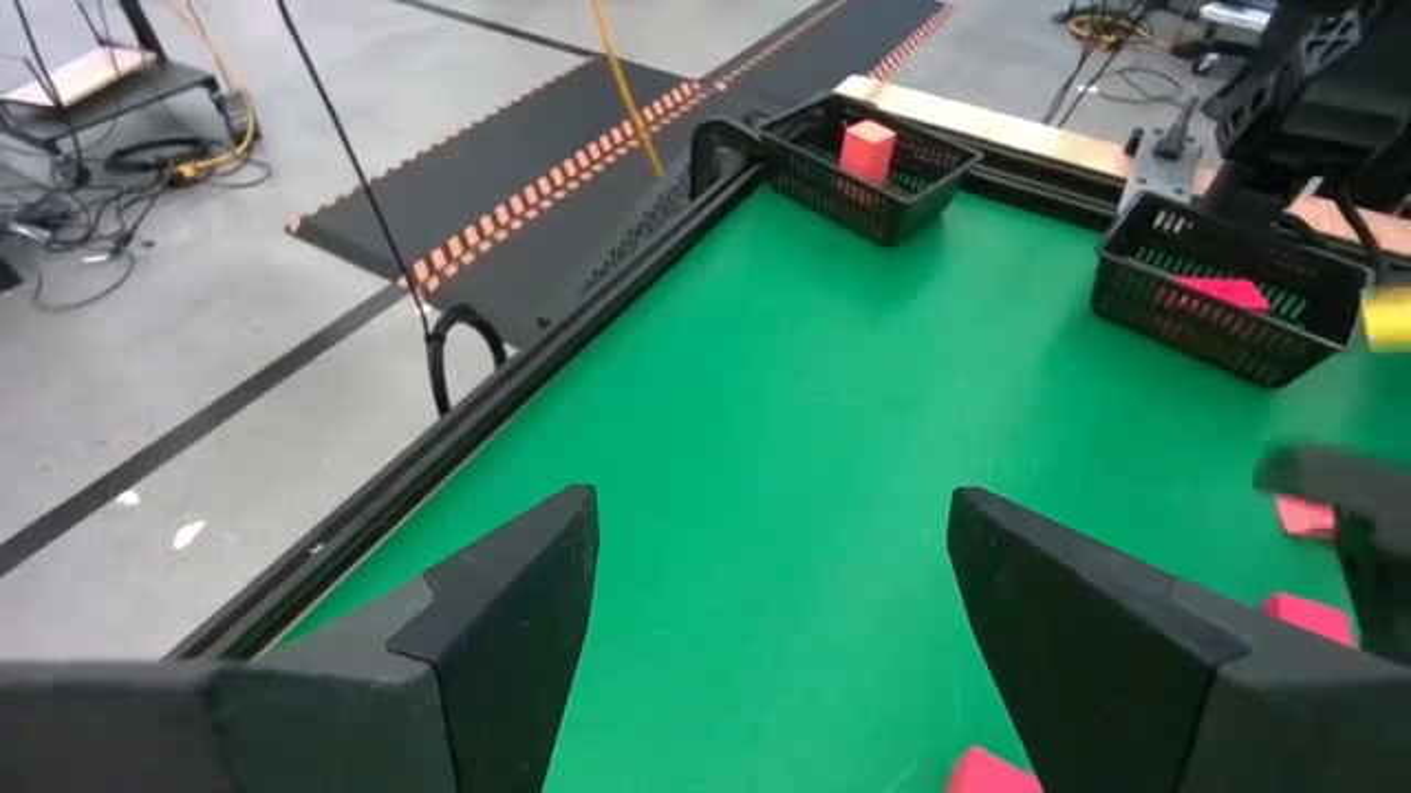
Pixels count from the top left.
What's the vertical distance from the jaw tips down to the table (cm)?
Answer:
23 cm
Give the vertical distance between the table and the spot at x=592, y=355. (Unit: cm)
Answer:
0 cm
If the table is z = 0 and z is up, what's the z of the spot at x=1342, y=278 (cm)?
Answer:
4 cm
